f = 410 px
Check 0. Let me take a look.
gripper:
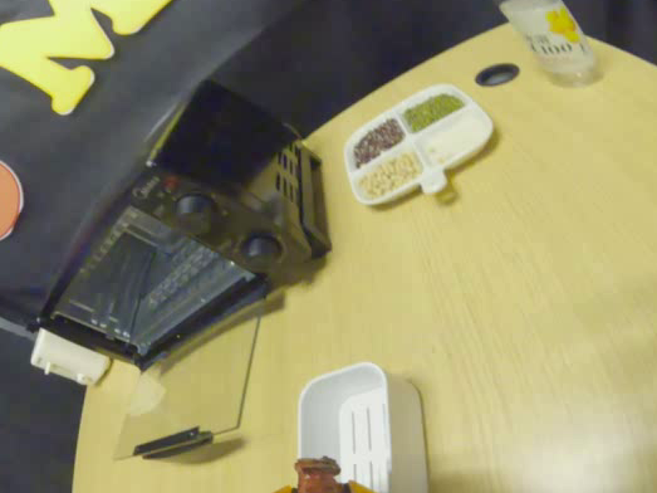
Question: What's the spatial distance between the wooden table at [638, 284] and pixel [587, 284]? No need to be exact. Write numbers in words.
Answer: Three centimetres.

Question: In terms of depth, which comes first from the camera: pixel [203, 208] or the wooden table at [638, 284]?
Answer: The wooden table at [638, 284].

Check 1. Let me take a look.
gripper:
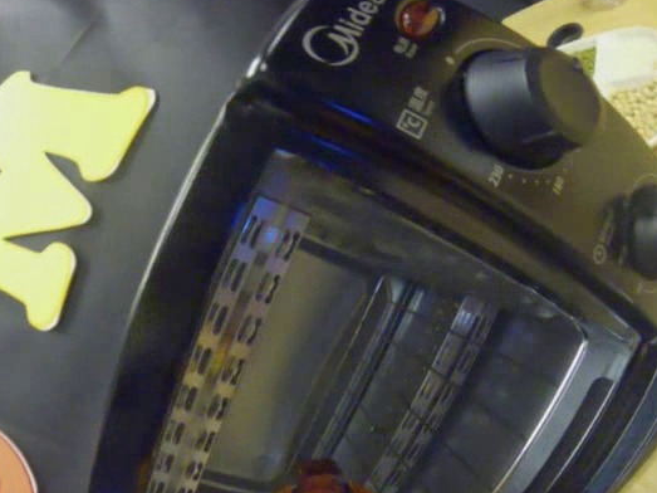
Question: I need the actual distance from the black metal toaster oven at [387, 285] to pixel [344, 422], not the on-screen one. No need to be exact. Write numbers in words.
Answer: Twelve centimetres.

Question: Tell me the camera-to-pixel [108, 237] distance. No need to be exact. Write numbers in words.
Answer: Forty-four centimetres.

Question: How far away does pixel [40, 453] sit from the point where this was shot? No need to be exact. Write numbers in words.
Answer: Thirty-seven centimetres.

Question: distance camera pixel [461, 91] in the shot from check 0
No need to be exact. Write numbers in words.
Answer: Forty-one centimetres.

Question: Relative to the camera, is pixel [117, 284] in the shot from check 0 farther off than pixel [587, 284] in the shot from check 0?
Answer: Yes.

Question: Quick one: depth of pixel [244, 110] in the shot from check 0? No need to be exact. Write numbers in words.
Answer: Forty-seven centimetres.

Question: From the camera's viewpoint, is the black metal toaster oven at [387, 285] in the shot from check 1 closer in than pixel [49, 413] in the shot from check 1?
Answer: Yes.

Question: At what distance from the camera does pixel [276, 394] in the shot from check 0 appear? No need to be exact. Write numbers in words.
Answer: Thirty-three centimetres.

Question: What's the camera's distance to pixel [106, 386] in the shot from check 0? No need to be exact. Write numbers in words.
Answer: Sixty-eight centimetres.

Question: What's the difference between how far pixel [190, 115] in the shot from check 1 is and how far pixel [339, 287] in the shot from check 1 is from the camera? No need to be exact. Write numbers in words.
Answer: Seventeen centimetres.

